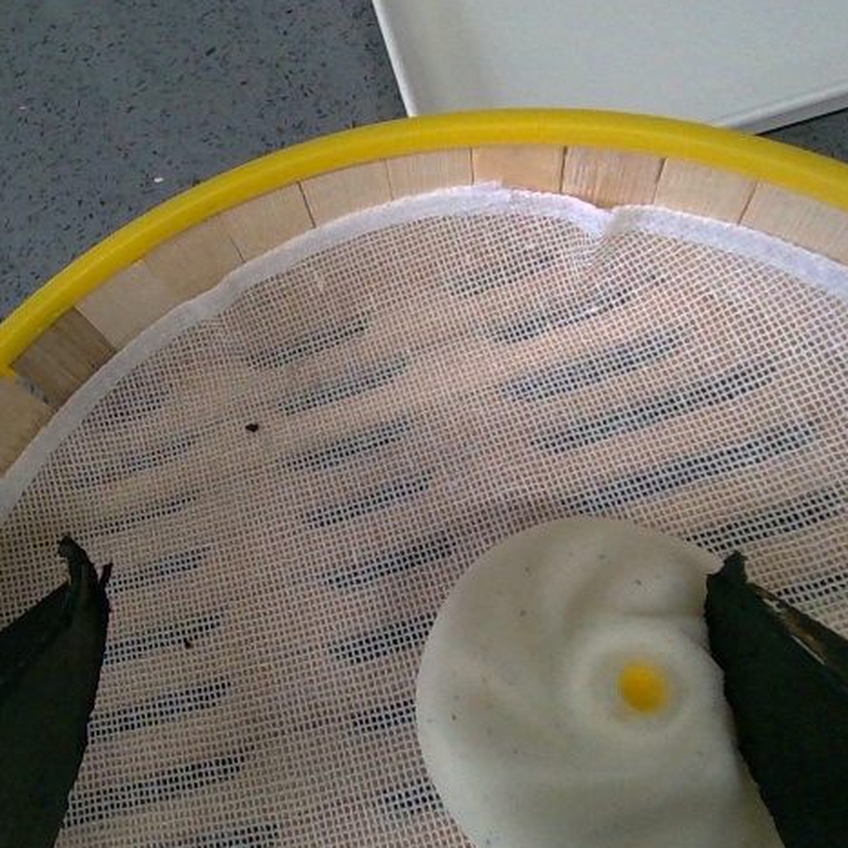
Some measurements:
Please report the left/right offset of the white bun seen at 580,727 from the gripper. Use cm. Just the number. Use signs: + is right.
2.2
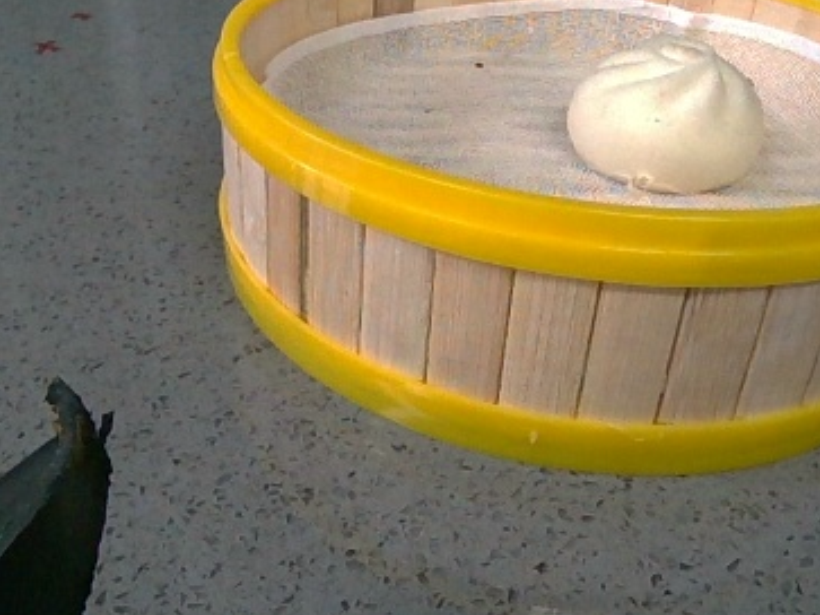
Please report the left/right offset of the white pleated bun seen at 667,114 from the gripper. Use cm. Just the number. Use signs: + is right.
6.8
